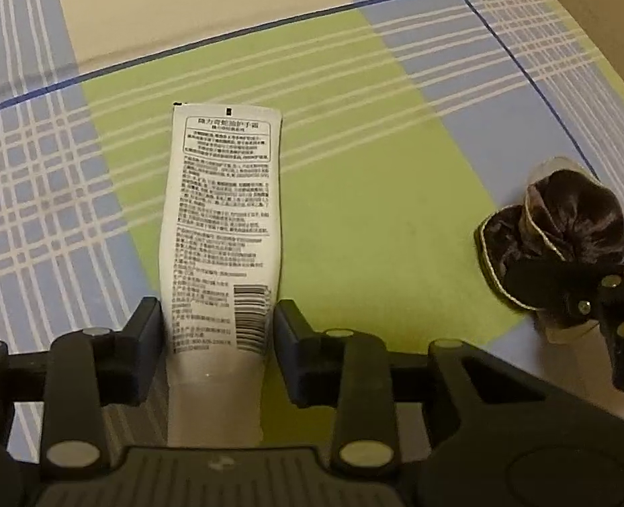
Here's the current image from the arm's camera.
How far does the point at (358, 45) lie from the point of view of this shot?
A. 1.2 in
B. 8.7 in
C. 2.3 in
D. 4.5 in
B
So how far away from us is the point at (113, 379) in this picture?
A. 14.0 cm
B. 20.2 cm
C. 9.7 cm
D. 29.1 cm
C
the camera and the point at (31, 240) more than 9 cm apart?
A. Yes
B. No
A
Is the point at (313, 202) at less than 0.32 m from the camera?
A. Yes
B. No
A
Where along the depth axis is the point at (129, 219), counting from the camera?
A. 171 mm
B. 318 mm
A
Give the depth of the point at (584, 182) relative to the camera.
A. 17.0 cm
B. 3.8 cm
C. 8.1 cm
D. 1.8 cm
A
